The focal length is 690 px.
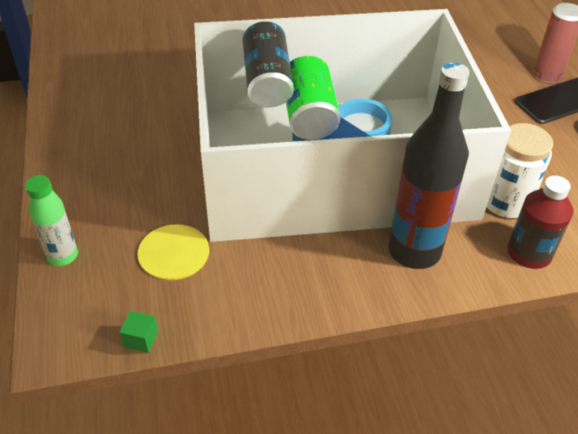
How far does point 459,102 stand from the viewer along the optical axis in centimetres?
78.1

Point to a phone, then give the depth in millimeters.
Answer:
[561, 100], 1209 millimeters

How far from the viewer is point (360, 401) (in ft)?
6.049

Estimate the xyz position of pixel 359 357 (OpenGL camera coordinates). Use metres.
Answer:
(0.198, -0.393, -1.936)

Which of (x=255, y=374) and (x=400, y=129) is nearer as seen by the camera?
(x=400, y=129)

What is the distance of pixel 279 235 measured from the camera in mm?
995

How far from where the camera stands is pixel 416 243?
0.920 m

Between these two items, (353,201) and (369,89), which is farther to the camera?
(369,89)

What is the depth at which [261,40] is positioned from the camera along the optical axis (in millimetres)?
1001

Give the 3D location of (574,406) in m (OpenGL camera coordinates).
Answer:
(0.757, -0.501, -1.846)

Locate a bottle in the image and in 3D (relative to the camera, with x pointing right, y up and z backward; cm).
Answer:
[541, 224], at (32.7, -0.9, -90.0)

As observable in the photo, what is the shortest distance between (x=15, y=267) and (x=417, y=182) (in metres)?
1.645

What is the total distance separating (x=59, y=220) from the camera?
2.949 feet

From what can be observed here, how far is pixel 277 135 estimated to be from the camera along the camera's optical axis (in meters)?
1.143

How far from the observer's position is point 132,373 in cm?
84.6

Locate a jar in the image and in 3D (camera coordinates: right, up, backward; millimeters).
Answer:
(519, 169), at (316, 65, -951)

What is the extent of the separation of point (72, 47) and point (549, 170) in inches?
34.92

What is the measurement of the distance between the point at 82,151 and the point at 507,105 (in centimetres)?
72.6

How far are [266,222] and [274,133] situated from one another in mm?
227

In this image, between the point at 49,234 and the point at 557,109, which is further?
the point at 557,109
